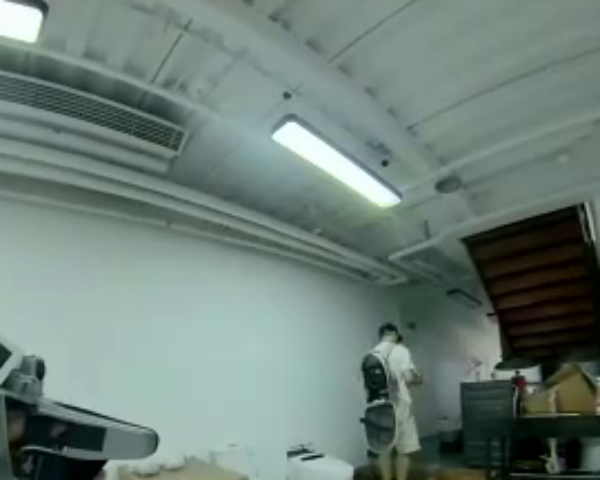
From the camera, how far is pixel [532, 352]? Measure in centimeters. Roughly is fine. 402 centimeters.
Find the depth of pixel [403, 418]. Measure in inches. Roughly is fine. 101 inches.
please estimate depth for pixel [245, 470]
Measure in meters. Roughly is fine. 2.21 meters.
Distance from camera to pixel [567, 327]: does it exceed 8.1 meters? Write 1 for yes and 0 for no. 0
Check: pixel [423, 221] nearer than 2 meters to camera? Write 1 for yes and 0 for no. 0
